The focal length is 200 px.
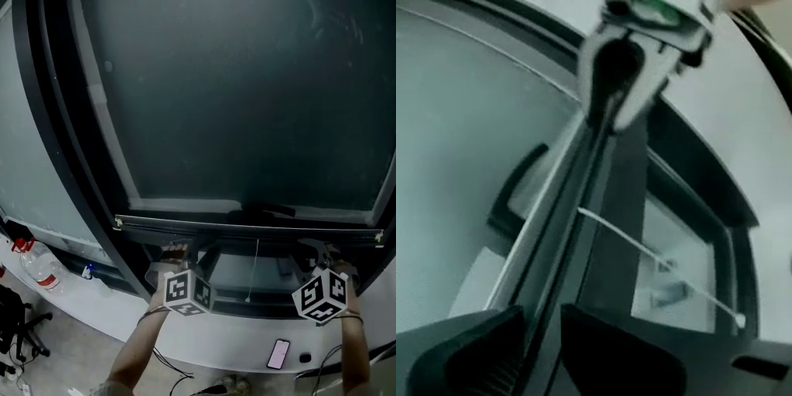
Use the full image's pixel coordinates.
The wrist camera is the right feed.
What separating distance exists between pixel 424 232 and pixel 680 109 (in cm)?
58.4

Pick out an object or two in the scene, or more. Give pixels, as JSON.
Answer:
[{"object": "bar", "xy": [573, 208]}]

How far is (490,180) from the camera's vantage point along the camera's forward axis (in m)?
0.22

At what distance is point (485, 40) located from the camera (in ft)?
1.15

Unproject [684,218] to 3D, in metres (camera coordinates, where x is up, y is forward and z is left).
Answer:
(-0.067, 0.693, -0.314)

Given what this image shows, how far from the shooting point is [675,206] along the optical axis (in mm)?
659

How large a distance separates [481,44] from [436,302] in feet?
1.69

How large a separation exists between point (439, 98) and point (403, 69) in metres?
0.10

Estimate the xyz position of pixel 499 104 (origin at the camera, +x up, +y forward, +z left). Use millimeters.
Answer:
(157, 287, 146)

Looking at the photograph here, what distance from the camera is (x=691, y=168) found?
0.59 meters

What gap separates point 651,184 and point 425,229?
0.57 metres

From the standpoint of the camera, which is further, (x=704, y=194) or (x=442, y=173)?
(x=704, y=194)

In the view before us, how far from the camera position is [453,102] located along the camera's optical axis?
0.23 m

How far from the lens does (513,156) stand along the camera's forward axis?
0.842ft

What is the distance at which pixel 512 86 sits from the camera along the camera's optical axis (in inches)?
12.99

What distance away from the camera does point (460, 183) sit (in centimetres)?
19.1

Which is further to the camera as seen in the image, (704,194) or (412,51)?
(704,194)

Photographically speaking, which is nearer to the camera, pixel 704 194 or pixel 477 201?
pixel 477 201
